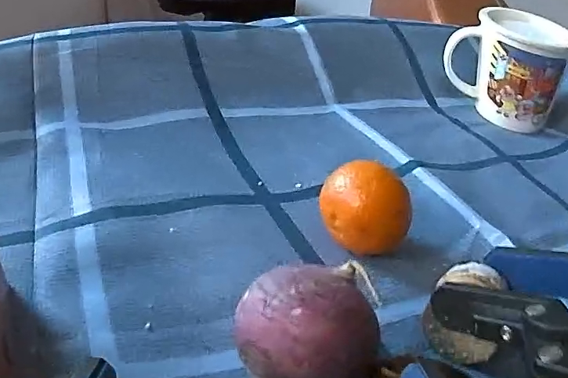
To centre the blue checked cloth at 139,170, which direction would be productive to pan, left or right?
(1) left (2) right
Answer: 1
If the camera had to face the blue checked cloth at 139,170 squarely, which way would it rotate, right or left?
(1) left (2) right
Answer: 1
